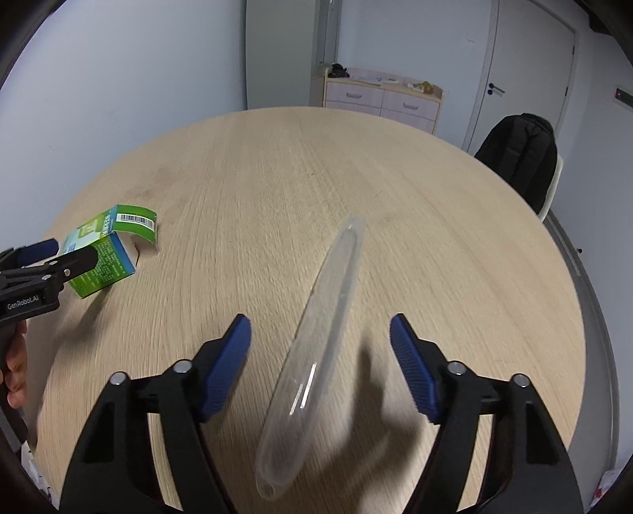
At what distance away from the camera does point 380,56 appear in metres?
1.43

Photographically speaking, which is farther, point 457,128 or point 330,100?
point 457,128

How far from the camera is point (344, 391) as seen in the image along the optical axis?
0.13 metres

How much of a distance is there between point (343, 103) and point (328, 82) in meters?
0.18

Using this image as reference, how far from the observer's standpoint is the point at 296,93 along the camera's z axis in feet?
3.54

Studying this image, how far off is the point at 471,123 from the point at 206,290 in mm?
2334

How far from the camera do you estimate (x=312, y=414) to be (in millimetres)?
113

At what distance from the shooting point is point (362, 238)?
21.2cm

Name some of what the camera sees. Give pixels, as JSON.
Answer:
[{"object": "clear plastic sleeve", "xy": [317, 356]}]

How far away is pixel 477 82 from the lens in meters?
1.31

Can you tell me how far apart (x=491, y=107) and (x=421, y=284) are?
2281mm

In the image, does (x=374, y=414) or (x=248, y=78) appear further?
(x=248, y=78)

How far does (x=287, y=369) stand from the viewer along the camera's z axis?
13.2 centimetres

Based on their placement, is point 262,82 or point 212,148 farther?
point 262,82

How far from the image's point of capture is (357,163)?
314 millimetres

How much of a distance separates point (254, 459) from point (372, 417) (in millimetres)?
71

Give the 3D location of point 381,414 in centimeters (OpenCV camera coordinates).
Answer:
(3.4, 9.0, 11.5)

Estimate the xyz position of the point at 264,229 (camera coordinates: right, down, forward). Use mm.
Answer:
(-52, -25, 215)
